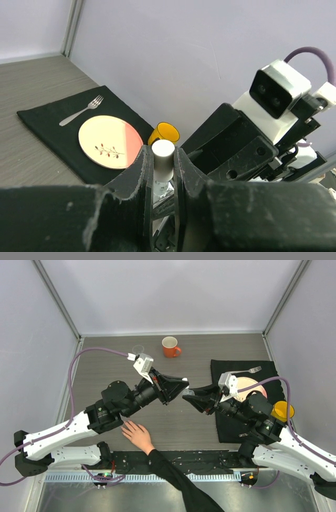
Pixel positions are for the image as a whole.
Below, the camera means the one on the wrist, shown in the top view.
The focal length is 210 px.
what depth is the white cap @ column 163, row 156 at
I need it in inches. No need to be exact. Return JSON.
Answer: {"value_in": 5}
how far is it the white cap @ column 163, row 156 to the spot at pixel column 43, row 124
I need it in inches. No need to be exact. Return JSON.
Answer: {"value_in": 22}
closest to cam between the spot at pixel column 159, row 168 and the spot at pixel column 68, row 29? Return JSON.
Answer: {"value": "spot at pixel column 159, row 168"}
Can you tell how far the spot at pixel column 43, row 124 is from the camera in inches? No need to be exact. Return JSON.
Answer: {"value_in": 22}
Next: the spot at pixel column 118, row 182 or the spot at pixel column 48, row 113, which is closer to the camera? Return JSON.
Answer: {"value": "spot at pixel column 118, row 182"}
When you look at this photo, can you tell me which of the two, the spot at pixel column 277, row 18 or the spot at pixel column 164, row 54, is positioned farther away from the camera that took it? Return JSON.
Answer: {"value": "spot at pixel column 164, row 54"}
